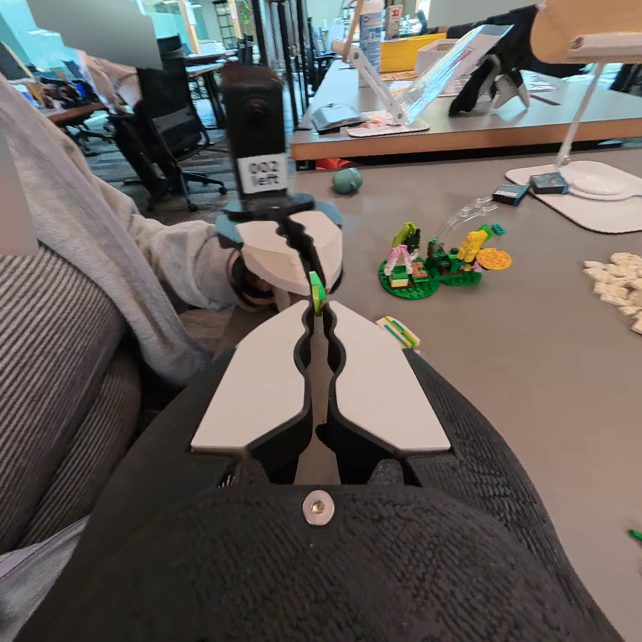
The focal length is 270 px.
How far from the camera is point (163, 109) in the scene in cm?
187.4

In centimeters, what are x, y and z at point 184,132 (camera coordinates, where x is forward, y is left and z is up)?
(206.1, 104.3, 144.2)

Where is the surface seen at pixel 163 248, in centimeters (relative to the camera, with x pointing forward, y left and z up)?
(29.1, 17.0, 7.8)

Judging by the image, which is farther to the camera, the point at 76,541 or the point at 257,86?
the point at 257,86

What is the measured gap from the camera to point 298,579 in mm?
41

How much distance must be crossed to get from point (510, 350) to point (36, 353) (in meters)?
0.35

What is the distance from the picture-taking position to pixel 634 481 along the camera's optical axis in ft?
0.54

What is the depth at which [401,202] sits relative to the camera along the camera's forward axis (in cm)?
44.7

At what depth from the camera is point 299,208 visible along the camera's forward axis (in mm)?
208

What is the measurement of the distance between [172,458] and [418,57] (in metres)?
1.53

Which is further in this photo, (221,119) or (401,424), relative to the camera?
(221,119)

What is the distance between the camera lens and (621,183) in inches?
15.85

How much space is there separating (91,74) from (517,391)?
280.1 cm

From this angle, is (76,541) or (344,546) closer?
(344,546)

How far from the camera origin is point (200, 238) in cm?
28.1

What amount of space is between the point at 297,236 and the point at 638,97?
3.009ft

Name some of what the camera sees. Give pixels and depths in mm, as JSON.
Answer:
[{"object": "green brick model", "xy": [434, 267], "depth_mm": 304}]

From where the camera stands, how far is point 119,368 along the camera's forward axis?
0.26m
